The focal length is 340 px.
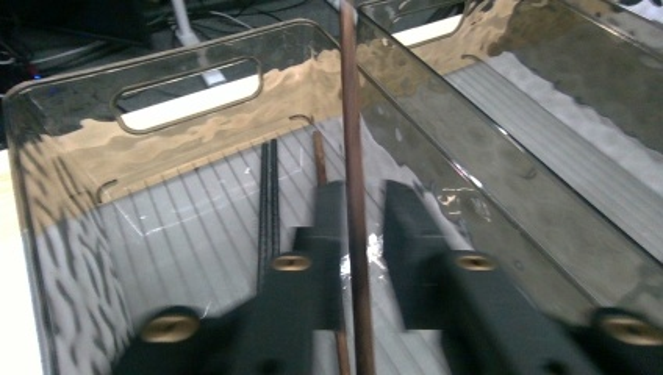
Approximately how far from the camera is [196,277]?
181 millimetres

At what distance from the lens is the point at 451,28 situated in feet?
0.929

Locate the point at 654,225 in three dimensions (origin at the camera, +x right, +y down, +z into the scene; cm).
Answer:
(21.8, 2.6, 22.7)

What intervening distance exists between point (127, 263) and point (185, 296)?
0.127 ft

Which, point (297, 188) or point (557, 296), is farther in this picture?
point (297, 188)

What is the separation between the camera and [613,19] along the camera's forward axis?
0.802ft

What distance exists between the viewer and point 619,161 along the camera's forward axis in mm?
256

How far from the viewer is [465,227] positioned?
155 millimetres

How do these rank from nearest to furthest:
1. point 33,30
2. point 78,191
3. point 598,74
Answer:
point 78,191 < point 598,74 < point 33,30

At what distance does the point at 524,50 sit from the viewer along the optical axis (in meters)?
0.300

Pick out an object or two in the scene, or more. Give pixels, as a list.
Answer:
- thin brown chopstick (349, 117)

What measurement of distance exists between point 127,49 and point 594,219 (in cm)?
153.4

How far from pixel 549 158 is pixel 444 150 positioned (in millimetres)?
156

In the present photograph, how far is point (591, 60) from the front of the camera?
0.254 metres

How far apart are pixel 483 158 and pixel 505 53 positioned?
201mm

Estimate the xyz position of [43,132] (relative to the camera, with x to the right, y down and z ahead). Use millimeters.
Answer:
(-138, -27, 161)

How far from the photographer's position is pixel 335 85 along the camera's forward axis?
210 mm

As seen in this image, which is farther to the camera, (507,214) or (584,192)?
(584,192)
